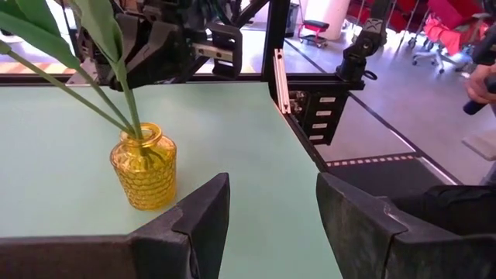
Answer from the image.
| the leaf at pixel (47, 42) left/right of gripper | Left. |
| the yellow vase distance from fingertips | 21.0cm. |
| remaining gripper advance to the leaf at pixel (47, 42) | 7.0cm. |
